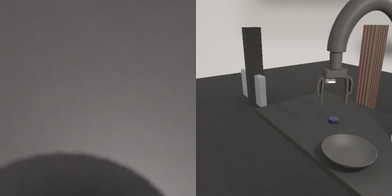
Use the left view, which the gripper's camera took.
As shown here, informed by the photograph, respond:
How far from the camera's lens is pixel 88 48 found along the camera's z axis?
20.8cm

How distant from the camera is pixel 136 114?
0.222 metres

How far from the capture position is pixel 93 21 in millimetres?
204

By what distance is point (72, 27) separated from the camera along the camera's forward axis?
0.668 feet

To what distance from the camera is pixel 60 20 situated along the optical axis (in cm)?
20.2

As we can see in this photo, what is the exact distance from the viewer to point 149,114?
22.3cm

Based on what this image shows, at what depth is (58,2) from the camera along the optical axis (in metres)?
0.199

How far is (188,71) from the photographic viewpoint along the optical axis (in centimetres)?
21.9

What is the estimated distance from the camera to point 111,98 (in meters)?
0.217
